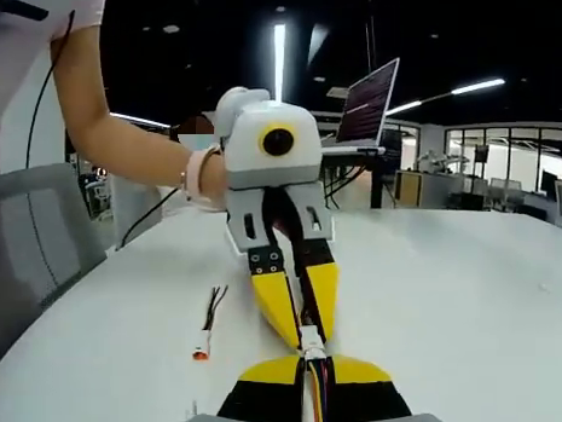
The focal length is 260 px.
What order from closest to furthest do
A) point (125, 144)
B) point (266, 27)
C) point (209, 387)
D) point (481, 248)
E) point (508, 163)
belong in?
point (209, 387) → point (125, 144) → point (481, 248) → point (266, 27) → point (508, 163)

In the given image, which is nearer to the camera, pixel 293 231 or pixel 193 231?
pixel 293 231

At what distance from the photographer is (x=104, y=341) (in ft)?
0.485

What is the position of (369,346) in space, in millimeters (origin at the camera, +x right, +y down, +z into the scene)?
(59, 92, 149)

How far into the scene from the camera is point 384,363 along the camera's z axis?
13.0 cm

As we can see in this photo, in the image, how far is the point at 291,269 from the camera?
0.281 meters

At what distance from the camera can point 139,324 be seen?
6.93 inches

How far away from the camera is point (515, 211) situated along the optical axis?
114.08 inches

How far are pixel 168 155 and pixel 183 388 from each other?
25.6cm

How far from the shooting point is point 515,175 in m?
3.321

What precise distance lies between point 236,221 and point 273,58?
165.99 inches

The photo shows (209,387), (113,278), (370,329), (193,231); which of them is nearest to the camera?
(209,387)

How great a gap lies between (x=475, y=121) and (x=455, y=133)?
0.731 metres

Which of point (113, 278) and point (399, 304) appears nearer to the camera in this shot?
point (399, 304)

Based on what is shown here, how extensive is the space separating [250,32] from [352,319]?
11.947 ft

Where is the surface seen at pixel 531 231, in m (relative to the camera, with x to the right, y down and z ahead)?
(0.656, 0.026, 0.431)

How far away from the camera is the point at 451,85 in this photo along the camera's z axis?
353.2 cm

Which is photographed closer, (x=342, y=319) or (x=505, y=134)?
(x=342, y=319)

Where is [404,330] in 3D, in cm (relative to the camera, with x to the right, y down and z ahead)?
(9.2, 8.9, 16.1)

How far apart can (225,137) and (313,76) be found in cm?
487.2

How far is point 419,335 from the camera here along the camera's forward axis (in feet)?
0.500

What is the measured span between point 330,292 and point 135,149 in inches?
11.59

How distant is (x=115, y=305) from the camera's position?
0.663 feet
